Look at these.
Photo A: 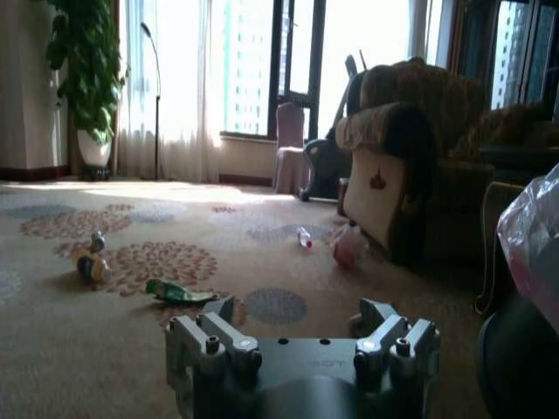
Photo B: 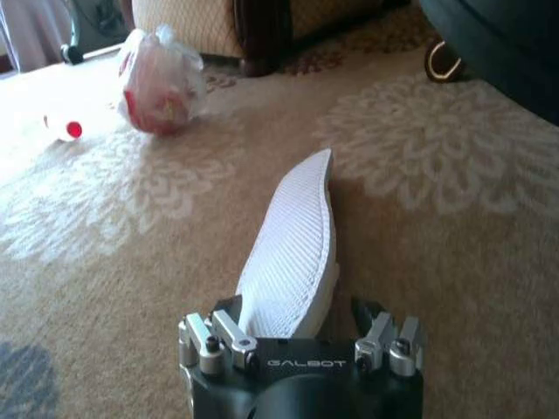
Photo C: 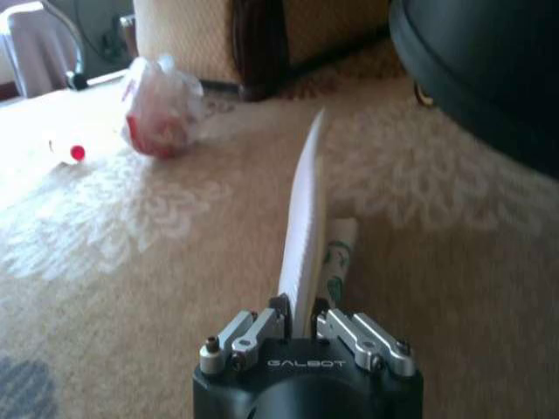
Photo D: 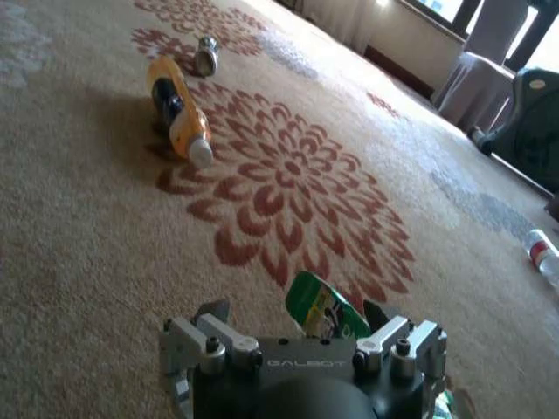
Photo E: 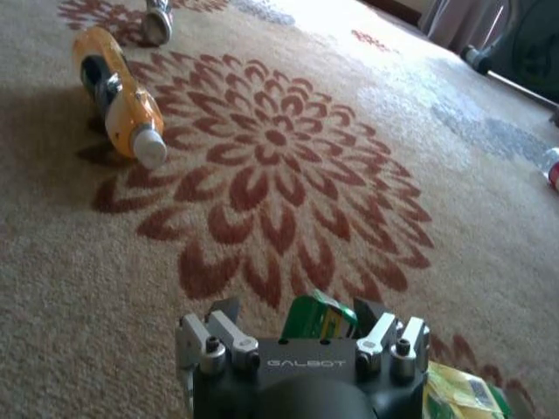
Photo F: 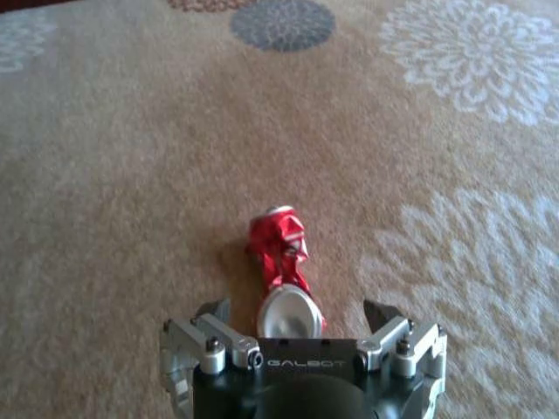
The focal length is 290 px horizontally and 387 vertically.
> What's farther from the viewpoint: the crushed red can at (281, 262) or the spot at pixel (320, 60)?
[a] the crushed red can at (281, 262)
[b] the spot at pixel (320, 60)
b
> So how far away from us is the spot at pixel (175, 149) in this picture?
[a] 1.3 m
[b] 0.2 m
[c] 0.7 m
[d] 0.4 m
d
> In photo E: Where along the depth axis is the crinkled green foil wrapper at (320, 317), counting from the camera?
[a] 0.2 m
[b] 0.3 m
a
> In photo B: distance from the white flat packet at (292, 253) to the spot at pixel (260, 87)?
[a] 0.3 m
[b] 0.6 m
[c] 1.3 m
b
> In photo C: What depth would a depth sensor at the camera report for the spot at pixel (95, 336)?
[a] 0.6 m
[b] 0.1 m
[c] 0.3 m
c
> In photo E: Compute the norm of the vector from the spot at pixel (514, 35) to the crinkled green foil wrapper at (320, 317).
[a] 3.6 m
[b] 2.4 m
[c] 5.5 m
b
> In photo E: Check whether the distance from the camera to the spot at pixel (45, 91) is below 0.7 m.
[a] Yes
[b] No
a
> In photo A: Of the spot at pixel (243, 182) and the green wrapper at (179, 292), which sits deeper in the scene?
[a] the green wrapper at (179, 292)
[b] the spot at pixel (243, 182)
b
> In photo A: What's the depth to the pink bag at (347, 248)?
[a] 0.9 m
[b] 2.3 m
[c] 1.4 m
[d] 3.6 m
c
